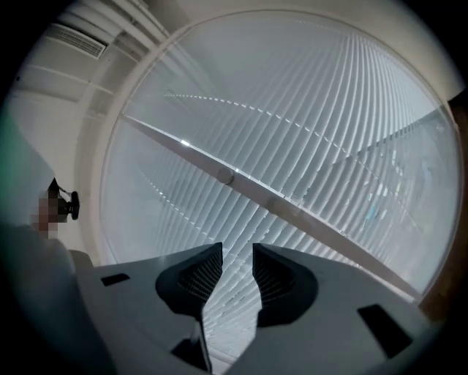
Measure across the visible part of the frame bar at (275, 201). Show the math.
Real size ≈ 3.6 cm
Edges: (269, 212), (279, 195)
Apparent size = √((279 − 269)² + (212 − 195)²) = 20 px
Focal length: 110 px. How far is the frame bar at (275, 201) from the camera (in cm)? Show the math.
Distance = focal length × real size ÷ apparent size = 110 × 3.6 ÷ 20 = 19.8 cm
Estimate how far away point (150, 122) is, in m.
0.313
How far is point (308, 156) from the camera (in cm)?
17.8
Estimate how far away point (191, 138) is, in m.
0.256
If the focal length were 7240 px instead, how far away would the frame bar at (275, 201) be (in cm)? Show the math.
Distance = focal length × real size ÷ apparent size = 7240 × 3.6 ÷ 20 = 1303.2 cm
